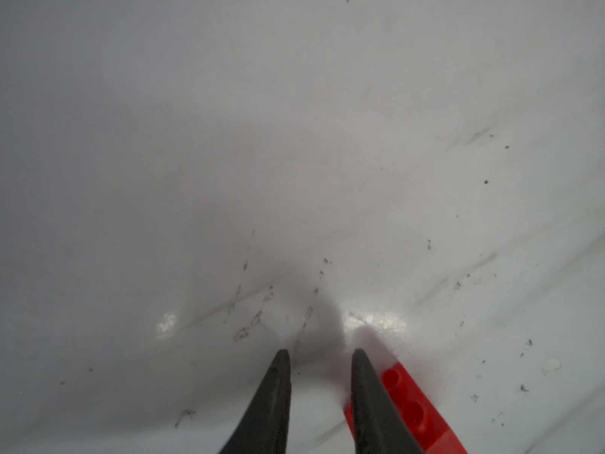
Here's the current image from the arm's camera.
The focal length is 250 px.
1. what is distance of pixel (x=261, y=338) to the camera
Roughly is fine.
Close to 10 cm.
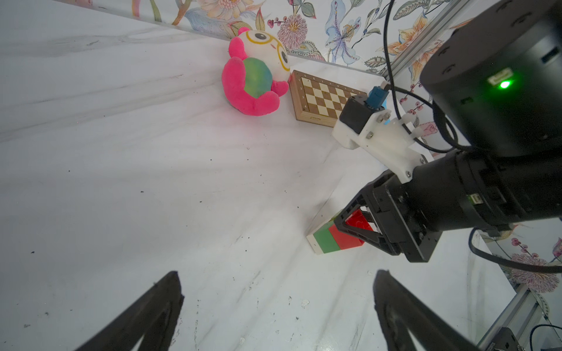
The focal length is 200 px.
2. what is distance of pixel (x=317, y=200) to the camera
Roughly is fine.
Close to 36 cm.
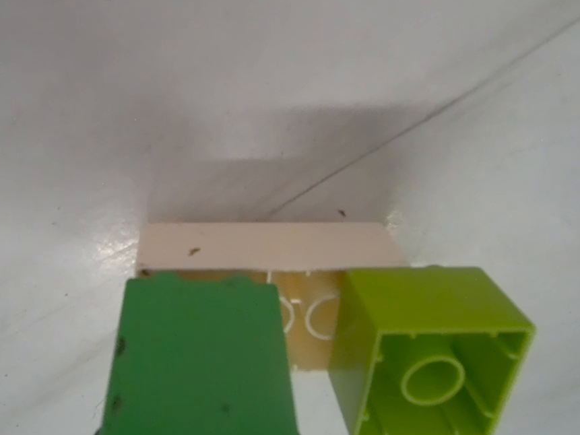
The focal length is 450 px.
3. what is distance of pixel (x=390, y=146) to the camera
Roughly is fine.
Close to 12 cm.
